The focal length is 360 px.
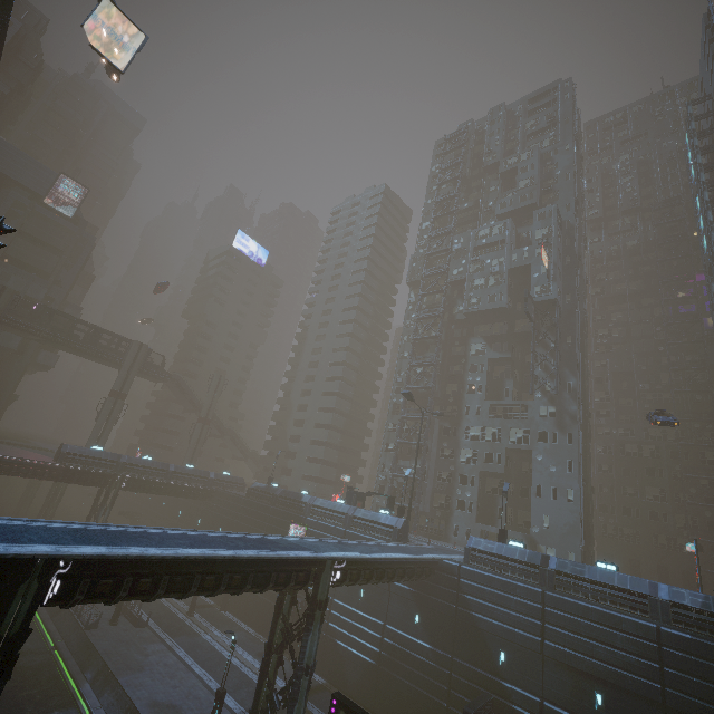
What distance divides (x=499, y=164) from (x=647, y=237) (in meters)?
31.8

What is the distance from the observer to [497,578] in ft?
86.0

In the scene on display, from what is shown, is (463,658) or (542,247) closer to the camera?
(463,658)

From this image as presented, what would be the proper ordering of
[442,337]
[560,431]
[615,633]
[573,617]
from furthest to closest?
[442,337], [560,431], [573,617], [615,633]

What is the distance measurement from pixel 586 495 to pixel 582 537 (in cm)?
743

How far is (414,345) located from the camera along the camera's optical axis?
55.2 metres

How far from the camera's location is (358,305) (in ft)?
233

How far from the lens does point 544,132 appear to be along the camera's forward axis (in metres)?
60.2

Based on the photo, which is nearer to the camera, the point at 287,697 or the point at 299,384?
the point at 287,697

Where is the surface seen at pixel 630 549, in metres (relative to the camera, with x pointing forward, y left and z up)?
(51.06, -39.17, -27.53)

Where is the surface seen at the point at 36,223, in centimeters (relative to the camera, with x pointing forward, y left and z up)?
(5712, 5132, 2133)

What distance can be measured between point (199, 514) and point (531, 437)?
4665 centimetres

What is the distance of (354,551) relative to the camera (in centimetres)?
2238

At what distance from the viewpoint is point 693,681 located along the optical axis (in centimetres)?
1897

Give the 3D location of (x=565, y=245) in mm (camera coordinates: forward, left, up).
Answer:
(48781, -28430, 15168)

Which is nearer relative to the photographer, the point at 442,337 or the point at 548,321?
the point at 548,321

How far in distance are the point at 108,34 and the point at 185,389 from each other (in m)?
46.7

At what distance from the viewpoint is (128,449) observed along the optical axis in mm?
74062

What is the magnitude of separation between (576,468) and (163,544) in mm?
39319

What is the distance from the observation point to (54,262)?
58469mm

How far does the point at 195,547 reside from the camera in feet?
49.0

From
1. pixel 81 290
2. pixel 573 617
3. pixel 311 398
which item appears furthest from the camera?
pixel 81 290

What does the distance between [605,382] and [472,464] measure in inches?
1335
